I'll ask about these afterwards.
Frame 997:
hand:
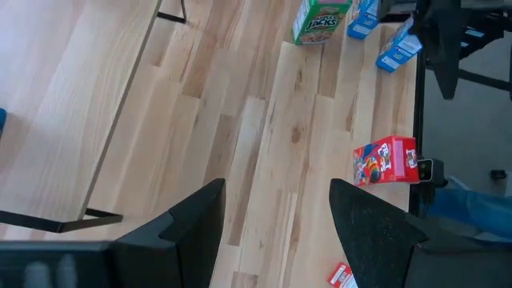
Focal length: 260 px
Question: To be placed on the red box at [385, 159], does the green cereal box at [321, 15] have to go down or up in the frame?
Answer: Down

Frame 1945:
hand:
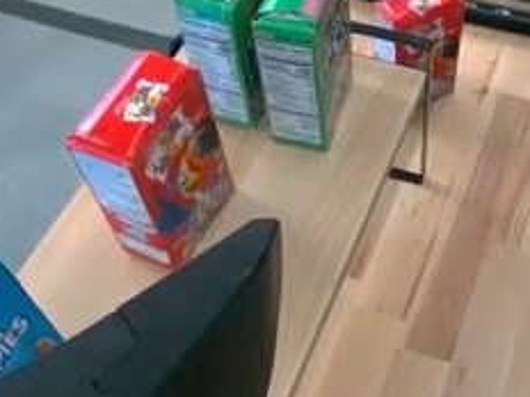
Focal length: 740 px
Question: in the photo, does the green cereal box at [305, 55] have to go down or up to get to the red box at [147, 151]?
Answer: Down

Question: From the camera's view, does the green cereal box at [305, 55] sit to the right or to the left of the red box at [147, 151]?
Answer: Right

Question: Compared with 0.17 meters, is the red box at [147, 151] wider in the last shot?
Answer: No

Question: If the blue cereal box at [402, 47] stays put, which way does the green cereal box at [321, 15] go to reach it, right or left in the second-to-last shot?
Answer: Right

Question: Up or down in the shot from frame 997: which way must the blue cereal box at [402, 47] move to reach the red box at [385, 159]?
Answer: Down

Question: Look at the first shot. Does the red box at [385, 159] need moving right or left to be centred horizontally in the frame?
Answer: Left

